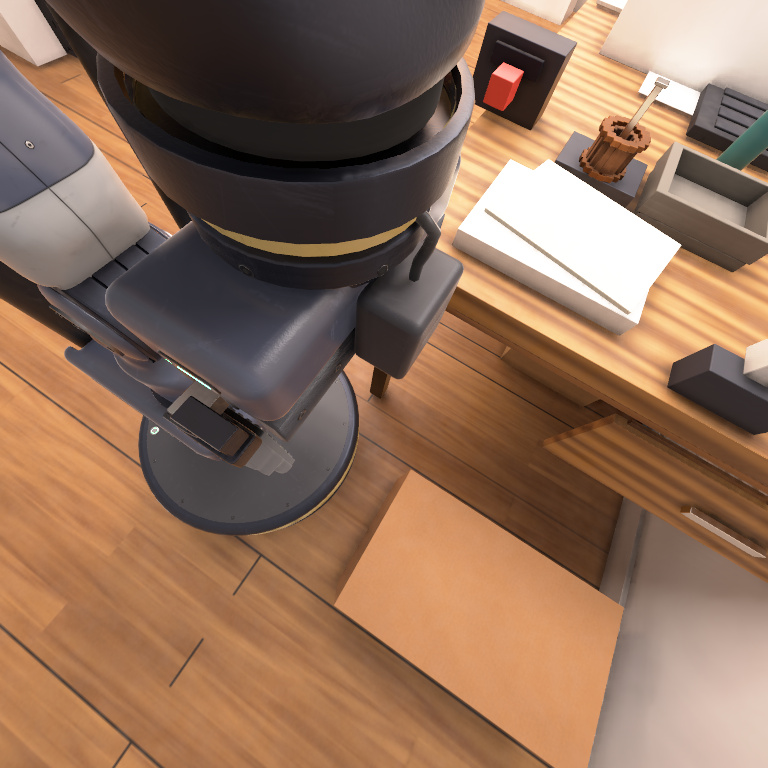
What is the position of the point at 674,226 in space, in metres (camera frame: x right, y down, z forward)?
(0.521, -0.282, 0.558)

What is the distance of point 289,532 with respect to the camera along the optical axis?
0.988m

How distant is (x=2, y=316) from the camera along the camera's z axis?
3.796 ft

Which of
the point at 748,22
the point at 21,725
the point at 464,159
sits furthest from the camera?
the point at 21,725

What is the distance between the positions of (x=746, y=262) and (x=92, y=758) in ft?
5.794

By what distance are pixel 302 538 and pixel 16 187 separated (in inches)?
39.37

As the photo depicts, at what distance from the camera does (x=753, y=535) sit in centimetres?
54.9

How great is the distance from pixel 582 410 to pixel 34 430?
1968 mm

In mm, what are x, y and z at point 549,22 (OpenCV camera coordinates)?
(1400, -3058, 2634)

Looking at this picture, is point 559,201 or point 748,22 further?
point 748,22

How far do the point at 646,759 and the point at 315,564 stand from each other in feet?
2.892

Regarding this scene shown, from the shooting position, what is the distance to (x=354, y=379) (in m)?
1.210

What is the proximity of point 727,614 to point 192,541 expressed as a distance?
54.44 inches

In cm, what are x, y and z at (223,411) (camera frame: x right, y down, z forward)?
(-5.6, 1.0, 10.9)

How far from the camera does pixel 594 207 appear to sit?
0.528m

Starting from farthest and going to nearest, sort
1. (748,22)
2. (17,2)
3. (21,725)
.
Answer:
(17,2) → (21,725) → (748,22)

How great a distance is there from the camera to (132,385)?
45.0 centimetres

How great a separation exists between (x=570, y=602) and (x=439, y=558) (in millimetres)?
337

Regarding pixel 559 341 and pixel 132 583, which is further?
pixel 132 583

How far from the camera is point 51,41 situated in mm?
1697

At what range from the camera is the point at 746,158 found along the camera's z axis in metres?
0.638

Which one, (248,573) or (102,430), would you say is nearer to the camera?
(248,573)

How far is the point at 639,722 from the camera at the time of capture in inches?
29.04
